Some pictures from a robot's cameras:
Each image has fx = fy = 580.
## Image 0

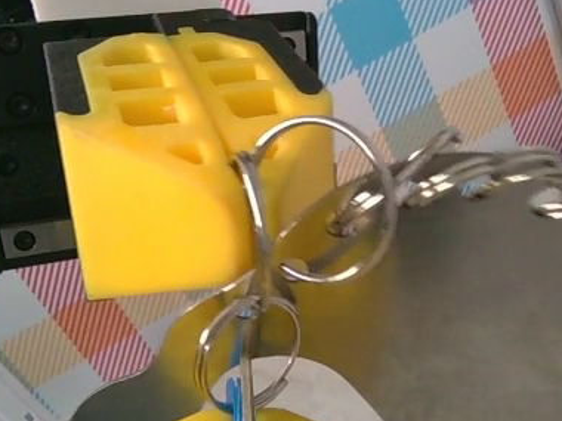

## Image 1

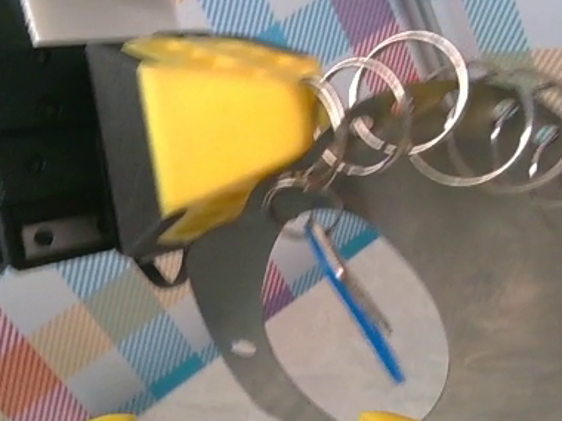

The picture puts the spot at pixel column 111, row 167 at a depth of 6 in.
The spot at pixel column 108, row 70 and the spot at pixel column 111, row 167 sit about 1 in from each other.
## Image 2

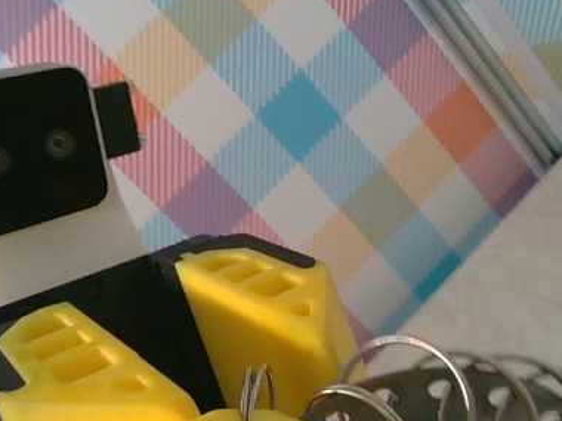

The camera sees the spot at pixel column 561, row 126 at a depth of 33 in.
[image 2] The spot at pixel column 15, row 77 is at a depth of 6 in.
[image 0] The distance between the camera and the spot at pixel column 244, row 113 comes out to 4 in.
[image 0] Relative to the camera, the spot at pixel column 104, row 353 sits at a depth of 32 in.
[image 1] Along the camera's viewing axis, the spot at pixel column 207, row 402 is 29 in out.
